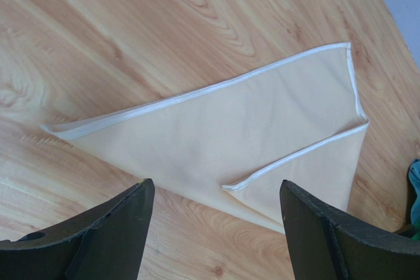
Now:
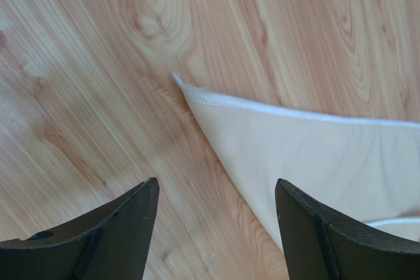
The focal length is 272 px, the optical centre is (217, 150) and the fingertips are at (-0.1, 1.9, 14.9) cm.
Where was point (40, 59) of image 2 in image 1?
out of view
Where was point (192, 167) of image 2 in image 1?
[103, 183]
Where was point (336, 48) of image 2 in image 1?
[196, 24]
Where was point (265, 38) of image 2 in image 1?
[119, 52]
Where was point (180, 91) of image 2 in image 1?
[54, 136]
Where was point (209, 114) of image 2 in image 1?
[90, 140]
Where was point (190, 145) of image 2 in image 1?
[92, 168]
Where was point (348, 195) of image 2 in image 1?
[269, 140]
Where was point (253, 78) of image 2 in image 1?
[123, 89]
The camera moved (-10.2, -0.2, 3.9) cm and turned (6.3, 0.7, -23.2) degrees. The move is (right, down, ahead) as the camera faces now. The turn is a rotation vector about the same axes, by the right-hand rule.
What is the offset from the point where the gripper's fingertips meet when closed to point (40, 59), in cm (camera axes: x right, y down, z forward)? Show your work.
In image 1: out of view, so can't triangulate
Estimated depth ≈ 15.3 cm
Right of the camera ≈ -10.1 cm
Down from the camera ≈ -5.2 cm
From the fingertips = (right, down, depth) - fingertips = (-10.1, -5.2, 15.3) - (-0.1, 1.9, 14.9) = (-10.0, -7.1, 0.4) cm
Between the fingers? no
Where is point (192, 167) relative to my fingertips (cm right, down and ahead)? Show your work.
In image 1: (103, 183)
Lens distortion: small
With the camera's turn undone = (103, 183) rotated by (-6.3, -0.7, 23.2) degrees = (88, 164)
Shift in x = 88 - 192 = -104 px
Pixels from centre = 88 - 217 = -129 px
Depth = (focal length * move right - pixels from centre * move ahead) / shift = (272 * (-10.2) - (-129) * 3.9) / (-104) = (-2774.4 - (-503.1)) / (-104) = -2271.3 / (-104) = 21.8 cm
Right of the camera = (x - centre x) * depth / focal length = (192 - 217) * 21.8 / 272 = -2.0 cm
Down from the camera = (y - centre y) * depth / focal length = (167 - 150) * 21.8 / 272 = 1.4 cm
From the fingertips = (right, down, depth) - fingertips = (-2.0, 1.4, 21.8) - (-0.1, 1.9, 14.9) = (-1.9, -0.5, 6.9) cm
Between the fingers? no
